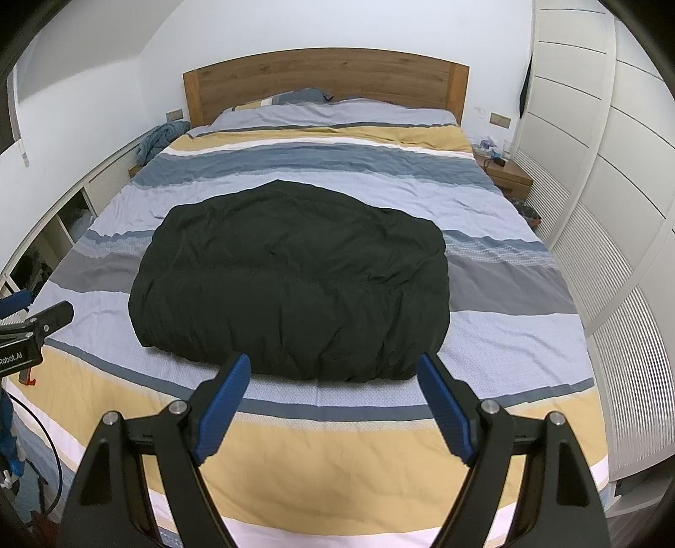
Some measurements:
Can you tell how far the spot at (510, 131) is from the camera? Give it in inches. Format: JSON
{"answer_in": 50.3}
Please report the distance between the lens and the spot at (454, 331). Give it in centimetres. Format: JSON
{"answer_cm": 42.3}
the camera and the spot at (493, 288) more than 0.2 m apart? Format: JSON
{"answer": true}
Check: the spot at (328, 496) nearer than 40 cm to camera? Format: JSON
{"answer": true}
